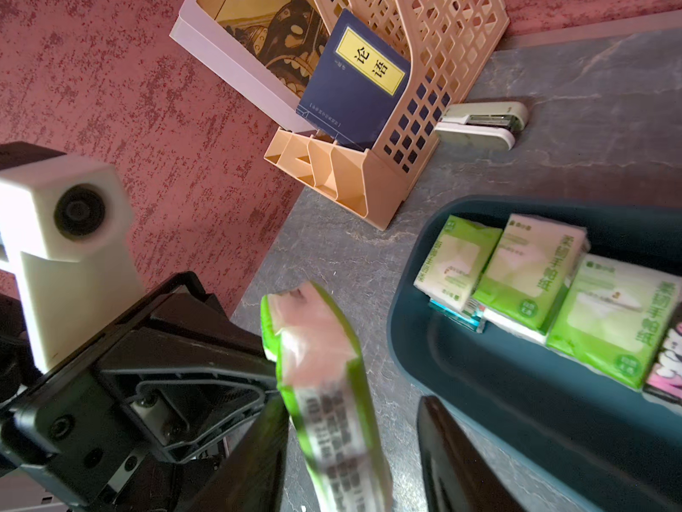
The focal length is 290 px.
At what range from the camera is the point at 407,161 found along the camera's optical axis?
382mm

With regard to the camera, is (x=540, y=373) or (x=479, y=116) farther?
(x=479, y=116)

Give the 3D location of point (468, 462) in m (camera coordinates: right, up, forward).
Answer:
(0.030, -0.044, 0.066)

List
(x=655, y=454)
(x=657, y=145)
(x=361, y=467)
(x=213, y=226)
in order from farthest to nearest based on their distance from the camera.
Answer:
(x=213, y=226)
(x=657, y=145)
(x=655, y=454)
(x=361, y=467)

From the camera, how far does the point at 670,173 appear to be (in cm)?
21.5

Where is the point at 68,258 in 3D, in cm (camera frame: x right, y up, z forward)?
(-10.3, -0.1, 11.1)

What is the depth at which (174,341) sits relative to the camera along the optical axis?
12.8 cm

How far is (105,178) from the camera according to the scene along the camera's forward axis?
0.120 m

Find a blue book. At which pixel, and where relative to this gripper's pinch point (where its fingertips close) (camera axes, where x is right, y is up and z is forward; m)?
(356, 84), offset (0.018, 0.265, 0.288)

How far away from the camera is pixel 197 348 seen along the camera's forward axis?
0.414 feet

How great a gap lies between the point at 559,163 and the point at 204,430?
1.152 ft

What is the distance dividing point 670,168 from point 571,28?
0.715ft

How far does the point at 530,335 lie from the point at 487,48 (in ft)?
1.172

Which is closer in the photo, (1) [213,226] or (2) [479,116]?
(2) [479,116]

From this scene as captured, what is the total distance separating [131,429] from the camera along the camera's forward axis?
13.6cm

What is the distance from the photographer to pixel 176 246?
61.5 centimetres

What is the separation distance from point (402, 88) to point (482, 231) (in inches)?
9.55

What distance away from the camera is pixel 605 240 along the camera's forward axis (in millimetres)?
209
